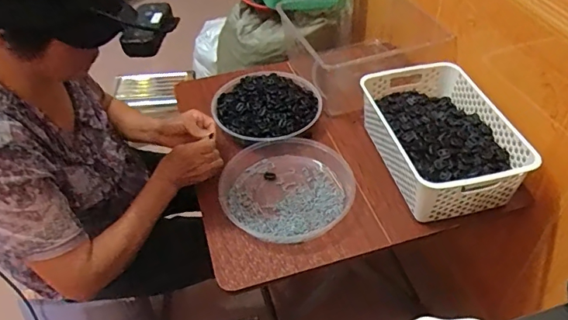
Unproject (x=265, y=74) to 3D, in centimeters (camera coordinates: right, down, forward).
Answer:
(-4.1, -19.1, 104.9)

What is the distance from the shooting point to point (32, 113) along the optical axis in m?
0.696

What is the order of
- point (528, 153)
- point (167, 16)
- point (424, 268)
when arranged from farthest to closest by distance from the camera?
point (424, 268) > point (528, 153) > point (167, 16)

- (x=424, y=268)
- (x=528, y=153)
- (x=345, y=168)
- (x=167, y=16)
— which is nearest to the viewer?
(x=167, y=16)

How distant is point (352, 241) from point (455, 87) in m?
0.393

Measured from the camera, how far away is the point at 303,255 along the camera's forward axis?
0.761 m

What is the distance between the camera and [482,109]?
86.8 cm

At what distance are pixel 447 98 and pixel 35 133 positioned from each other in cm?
76.3

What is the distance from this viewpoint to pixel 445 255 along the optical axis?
115.1 cm

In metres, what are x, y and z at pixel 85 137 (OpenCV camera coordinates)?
(-0.355, -0.041, 0.840)

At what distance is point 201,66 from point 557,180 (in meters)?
1.407

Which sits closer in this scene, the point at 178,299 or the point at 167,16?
the point at 167,16

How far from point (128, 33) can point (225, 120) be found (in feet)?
1.247

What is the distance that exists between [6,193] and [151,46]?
0.919ft

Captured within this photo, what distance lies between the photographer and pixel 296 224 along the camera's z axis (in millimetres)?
795

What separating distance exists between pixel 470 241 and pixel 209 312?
2.350ft

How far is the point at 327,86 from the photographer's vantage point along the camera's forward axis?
3.432 feet

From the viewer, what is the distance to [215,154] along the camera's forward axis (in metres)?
0.844

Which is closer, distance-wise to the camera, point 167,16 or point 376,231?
point 167,16

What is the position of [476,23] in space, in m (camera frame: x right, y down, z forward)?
(0.378, -0.268, 0.911)

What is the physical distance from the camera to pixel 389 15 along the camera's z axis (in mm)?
1233

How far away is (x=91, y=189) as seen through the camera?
2.612ft
